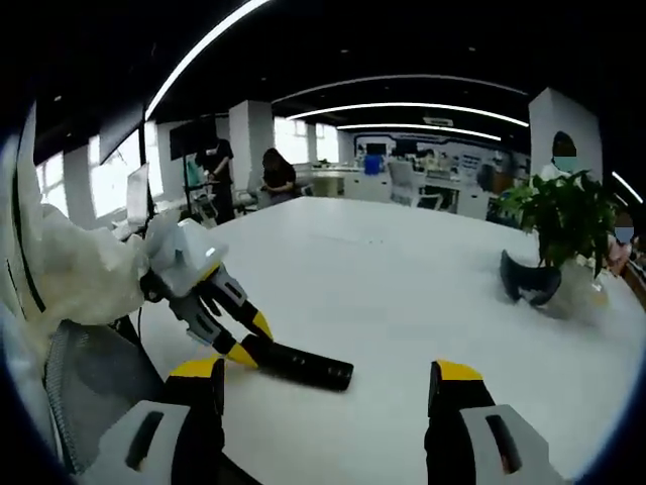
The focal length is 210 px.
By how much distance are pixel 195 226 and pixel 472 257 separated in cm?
63.9

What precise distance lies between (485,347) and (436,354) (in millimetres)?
91

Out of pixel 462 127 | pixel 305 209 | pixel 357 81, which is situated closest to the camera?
pixel 305 209

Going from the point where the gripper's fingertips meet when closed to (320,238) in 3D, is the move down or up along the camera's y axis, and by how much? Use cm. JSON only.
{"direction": "up", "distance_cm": 12.1}

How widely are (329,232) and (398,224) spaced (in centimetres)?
26.8

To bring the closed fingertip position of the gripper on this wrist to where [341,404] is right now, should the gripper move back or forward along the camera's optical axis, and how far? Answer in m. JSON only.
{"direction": "forward", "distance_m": 0.076}

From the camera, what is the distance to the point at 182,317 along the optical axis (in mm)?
189

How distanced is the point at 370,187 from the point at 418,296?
2.350 meters

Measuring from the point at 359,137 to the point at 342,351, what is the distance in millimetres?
5668

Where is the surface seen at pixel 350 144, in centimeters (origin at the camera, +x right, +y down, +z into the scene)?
(70.6, -301.5, 494.5)

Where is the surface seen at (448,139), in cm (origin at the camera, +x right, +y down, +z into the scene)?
(296.5, -286.0, 381.0)

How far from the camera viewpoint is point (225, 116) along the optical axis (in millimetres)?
3171

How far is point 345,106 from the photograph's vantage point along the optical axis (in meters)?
3.747

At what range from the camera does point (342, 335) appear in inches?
12.03

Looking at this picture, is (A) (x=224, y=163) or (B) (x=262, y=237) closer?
(B) (x=262, y=237)

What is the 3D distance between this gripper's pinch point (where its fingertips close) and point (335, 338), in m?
0.183

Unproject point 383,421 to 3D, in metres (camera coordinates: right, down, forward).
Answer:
(0.065, 0.178, 0.178)

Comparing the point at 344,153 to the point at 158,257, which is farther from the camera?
the point at 344,153

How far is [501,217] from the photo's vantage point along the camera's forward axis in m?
1.964

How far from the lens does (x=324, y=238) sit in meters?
0.651

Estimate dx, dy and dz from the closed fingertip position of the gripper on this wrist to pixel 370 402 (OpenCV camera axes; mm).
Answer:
(43, 110, 75)

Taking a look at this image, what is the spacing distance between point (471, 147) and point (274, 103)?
4.485m

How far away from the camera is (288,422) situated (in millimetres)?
183

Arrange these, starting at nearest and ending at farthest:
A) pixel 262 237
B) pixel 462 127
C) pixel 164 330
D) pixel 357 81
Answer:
pixel 164 330, pixel 262 237, pixel 357 81, pixel 462 127

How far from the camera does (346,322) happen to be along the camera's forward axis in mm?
330

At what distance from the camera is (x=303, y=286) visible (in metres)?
0.428

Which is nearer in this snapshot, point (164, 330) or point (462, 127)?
point (164, 330)
